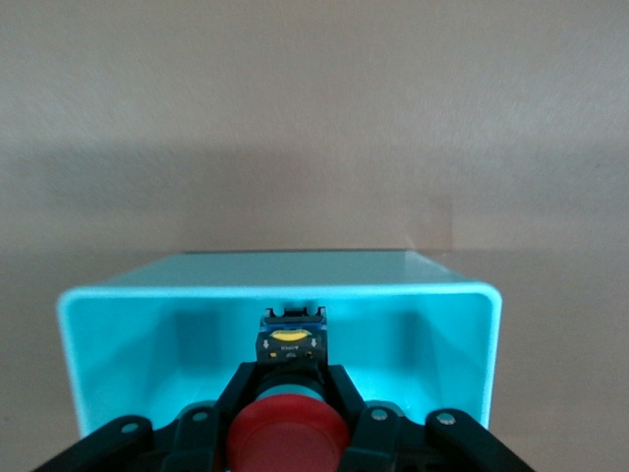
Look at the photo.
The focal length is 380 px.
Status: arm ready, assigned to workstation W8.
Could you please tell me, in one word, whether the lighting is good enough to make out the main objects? Yes
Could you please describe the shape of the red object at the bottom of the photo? Round, like a dome.
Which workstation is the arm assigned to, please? Workstation W8.
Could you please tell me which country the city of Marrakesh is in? Marrakesh is in Morocco.
Hey, which is nearer the camera, point (x=340, y=203) or the red button at pixel (x=287, y=438)? The red button at pixel (x=287, y=438), it seems.
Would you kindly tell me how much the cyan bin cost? Sorry, the photo can't show that.
